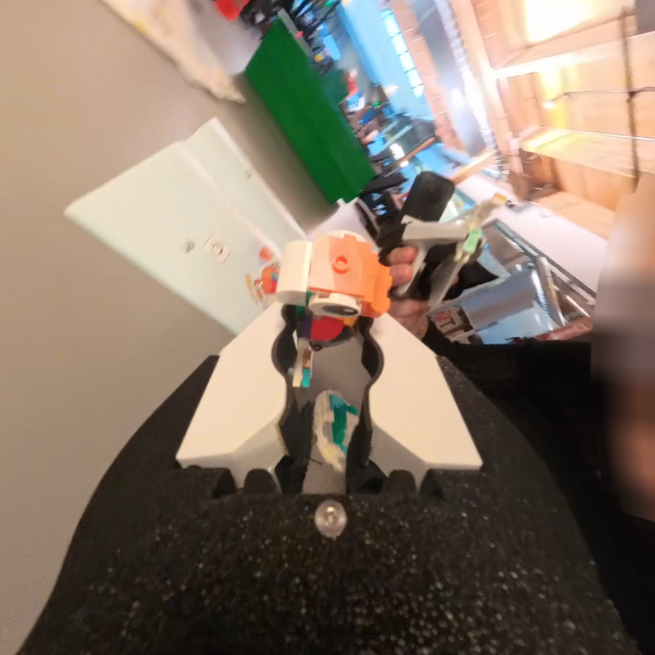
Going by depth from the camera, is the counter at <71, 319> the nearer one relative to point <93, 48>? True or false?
true
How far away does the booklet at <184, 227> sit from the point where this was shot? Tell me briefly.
The camera is 177 millimeters from the booklet at <184, 227>.
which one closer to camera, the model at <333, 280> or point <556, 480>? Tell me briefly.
That's the model at <333, 280>.
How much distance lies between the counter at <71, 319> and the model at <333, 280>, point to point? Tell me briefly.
Somewhere around 105 millimeters.
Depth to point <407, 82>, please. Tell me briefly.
It's about 4905 millimeters away.
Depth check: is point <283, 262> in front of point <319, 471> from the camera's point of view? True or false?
true
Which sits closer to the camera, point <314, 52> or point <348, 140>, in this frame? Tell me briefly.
point <348, 140>
